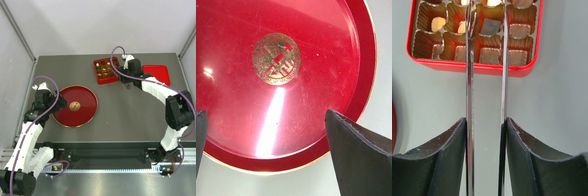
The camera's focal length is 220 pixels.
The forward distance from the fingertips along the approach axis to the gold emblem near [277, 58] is 14cm.
